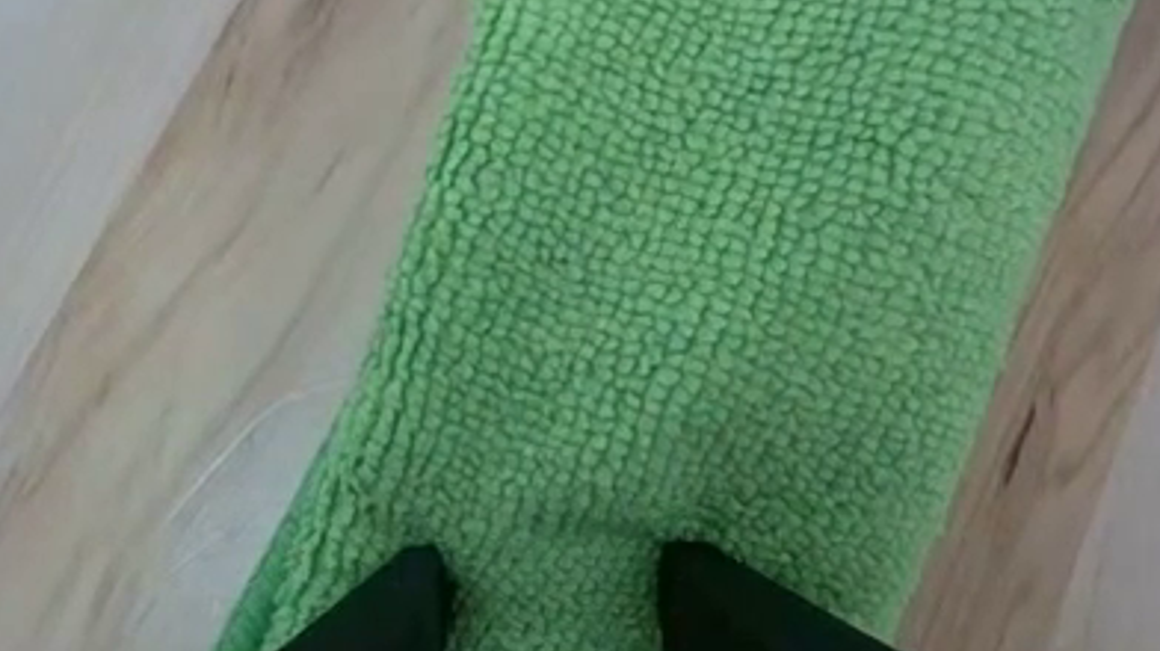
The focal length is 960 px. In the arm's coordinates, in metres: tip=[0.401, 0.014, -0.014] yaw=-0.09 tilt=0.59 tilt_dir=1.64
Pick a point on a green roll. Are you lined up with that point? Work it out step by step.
Green roll: pixel (554, 519)
Going straight down, the gripper lands at: (546, 587)
Gap right in the image ≈ 0.001 m
Gap up in the image ≈ 0.006 m
Image right, in the arm's axes = (cos(yaw), sin(yaw)) = (cos(-0.09), sin(-0.09)) = (0.996, -0.090)
Image up, in the arm's axes = (-sin(yaw), cos(yaw)) = (0.090, 0.996)
Move = gap right × image right + gap up × image up = 0.001 × (0.996, -0.090) + 0.006 × (0.090, 0.996) = (0.002, 0.006) m
Target = tip + move = (0.401, 0.014) + (0.002, 0.006) = (0.403, 0.020) m
Length of the move = √(0.002² + 0.006²) = 0.006 m
Lined up (within 0.02 m)? 0.006 < 0.02, so yes
